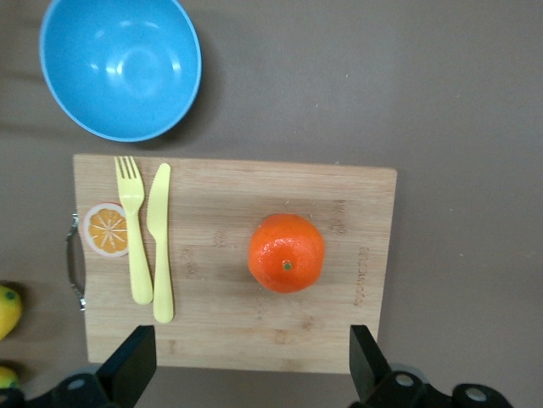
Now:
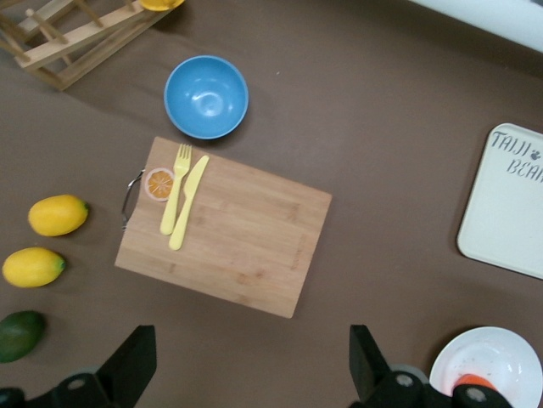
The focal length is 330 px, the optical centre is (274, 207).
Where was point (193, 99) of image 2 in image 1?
[109, 70]
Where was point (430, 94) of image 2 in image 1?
out of view
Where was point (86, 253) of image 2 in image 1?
[46, 352]
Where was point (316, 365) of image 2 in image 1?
out of view
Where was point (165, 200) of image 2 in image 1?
[125, 252]
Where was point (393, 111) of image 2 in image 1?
out of view
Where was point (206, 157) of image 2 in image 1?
[166, 166]
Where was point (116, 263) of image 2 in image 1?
[91, 359]
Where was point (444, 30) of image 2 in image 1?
out of view
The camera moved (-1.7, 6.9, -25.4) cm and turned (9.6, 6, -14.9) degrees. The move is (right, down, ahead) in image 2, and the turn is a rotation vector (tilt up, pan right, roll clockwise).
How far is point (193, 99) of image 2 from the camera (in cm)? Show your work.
Same point in image 1: (109, 70)
Lens distortion: small
Corrected for the turn = (109, 70) rotated by (-9.6, -6, 14.9) degrees = (110, 84)
Disparity in x = 110 - 193 = -83 px
Pixels from centre = 110 - 274 = -164 px
Depth = (focal length * move right - pixels from centre * move ahead) / disparity = (330 * (-1.7) - (-164) * (-25.4)) / (-83) = (-561 - 4165.6) / (-83) = -4726.6 / (-83) = 56.9 cm
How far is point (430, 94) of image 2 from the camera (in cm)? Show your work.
Same point in image 1: out of view, so can't triangulate
Estimated depth ≈ 61.7 cm
